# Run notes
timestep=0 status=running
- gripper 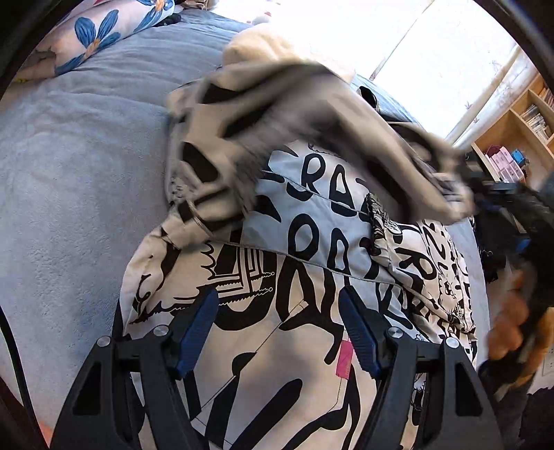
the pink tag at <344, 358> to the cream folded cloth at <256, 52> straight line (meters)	0.47
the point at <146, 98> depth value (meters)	0.25
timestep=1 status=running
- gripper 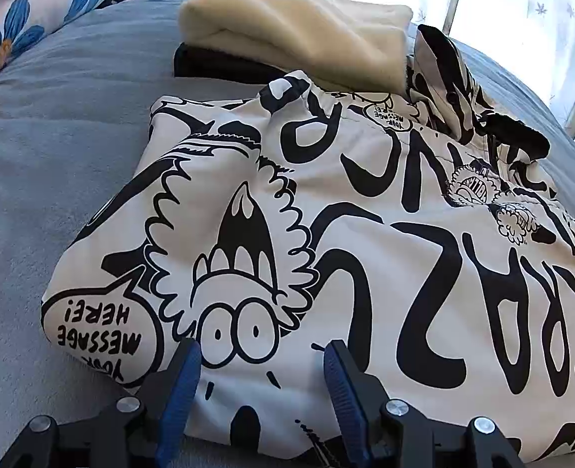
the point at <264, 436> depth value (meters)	0.10
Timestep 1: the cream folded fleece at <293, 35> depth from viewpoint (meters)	0.27
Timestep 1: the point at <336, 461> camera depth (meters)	0.09
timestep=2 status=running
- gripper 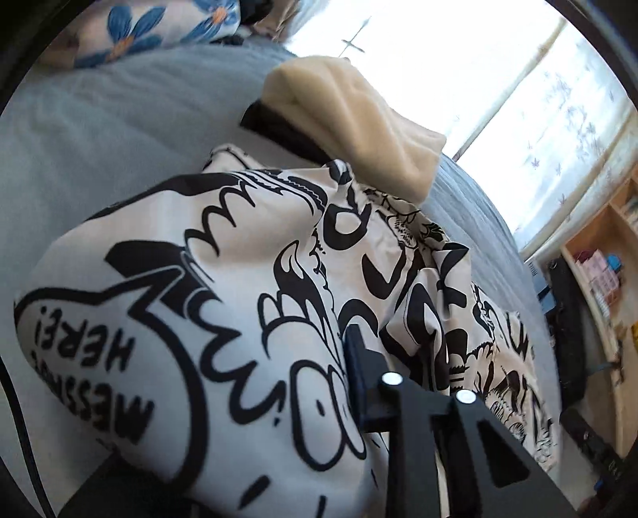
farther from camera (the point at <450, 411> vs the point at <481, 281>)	point at <481, 281>
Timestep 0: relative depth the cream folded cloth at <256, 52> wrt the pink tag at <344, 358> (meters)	0.12
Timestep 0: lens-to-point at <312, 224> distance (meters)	0.25
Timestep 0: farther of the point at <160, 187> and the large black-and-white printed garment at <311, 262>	large black-and-white printed garment at <311, 262>
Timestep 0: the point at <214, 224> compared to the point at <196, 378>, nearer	point at <196, 378>
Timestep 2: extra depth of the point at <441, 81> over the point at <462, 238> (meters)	0.36
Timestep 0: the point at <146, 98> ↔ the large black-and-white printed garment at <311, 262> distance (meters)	0.36
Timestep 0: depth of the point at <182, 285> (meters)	0.16
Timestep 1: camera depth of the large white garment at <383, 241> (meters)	0.17
